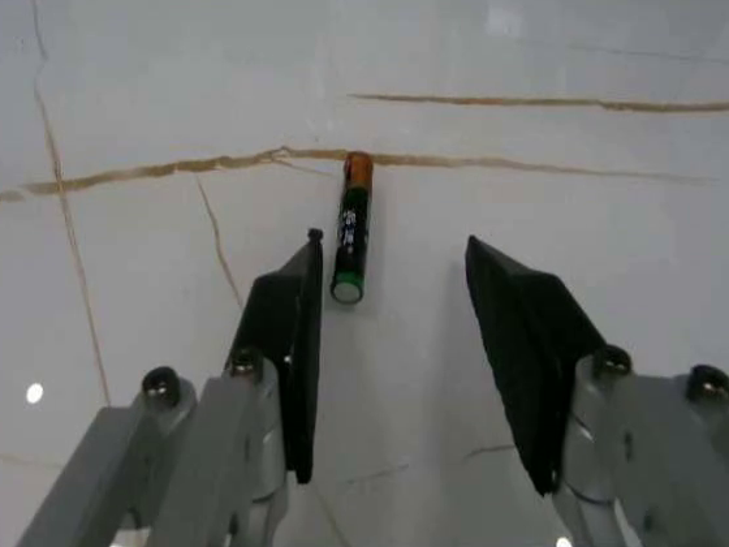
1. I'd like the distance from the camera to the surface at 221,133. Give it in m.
Estimated at 0.151 meters.
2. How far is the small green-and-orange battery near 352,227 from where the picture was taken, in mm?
Close to 123 millimeters.
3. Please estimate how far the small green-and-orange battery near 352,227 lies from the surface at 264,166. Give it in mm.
roughly 41 millimeters
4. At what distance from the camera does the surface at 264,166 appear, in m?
The camera is 0.144 meters from the surface at 264,166.
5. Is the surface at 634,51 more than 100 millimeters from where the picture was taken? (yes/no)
yes
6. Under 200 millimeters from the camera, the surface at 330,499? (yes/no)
yes
